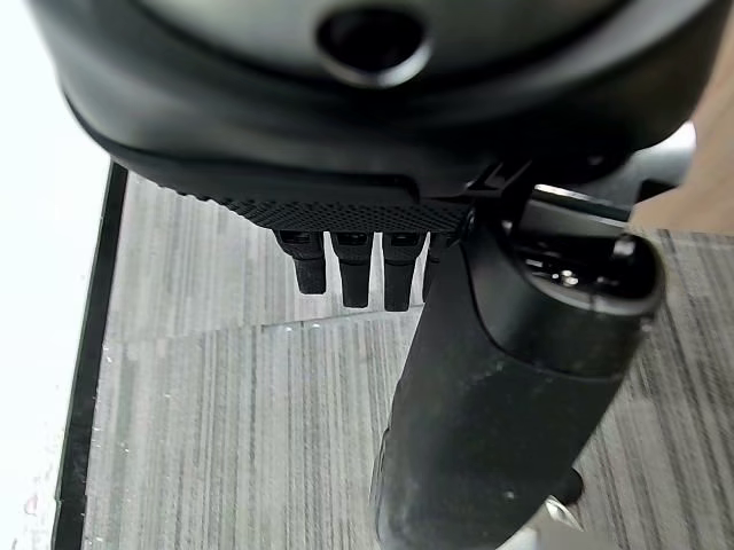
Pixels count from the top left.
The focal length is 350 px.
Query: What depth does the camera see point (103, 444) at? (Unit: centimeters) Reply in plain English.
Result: Looking through the camera, point (103, 444) is about 59.5 cm away.
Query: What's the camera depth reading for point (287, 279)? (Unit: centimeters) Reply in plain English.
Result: From the viewpoint of this photo, point (287, 279) is 66.0 cm away.
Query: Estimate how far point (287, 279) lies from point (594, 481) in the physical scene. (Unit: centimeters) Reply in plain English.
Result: In the real scene, point (594, 481) and point (287, 279) are separated by 59.3 cm, point to point.
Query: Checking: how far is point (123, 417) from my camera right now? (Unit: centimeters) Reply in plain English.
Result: From the lens, point (123, 417) is about 60.7 cm away.
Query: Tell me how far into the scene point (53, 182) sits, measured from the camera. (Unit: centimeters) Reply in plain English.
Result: Looking through the camera, point (53, 182) is about 62.0 cm away.
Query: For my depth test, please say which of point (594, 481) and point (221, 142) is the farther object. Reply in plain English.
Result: Out of point (594, 481) and point (221, 142), the one further from the camera is point (594, 481).
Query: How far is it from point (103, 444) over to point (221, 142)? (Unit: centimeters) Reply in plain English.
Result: The Euclidean distance from point (103, 444) to point (221, 142) measures 76.6 cm.
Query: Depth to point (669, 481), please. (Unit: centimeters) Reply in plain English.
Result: Point (669, 481) appears at a camera distance of 48.0 cm.
